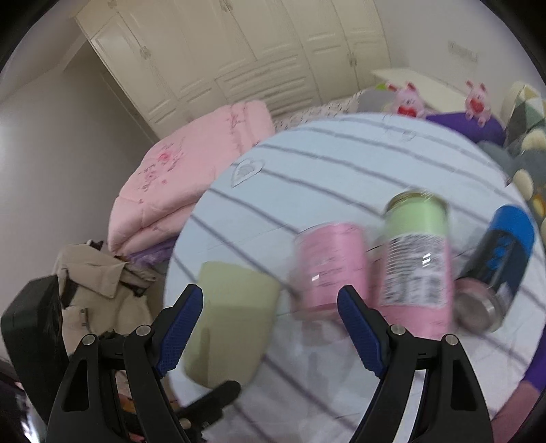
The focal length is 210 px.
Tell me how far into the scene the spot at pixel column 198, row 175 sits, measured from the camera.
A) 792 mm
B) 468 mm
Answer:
A)
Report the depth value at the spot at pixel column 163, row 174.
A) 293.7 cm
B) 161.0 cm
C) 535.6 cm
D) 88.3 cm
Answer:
D)
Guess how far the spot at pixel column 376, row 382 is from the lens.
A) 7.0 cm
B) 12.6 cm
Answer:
B)
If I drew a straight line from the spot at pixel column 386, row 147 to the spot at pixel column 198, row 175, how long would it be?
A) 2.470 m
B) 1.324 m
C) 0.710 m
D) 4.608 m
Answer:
C)
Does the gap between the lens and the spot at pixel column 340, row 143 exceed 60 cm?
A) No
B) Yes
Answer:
A)
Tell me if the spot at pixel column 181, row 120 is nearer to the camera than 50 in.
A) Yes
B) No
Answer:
B)
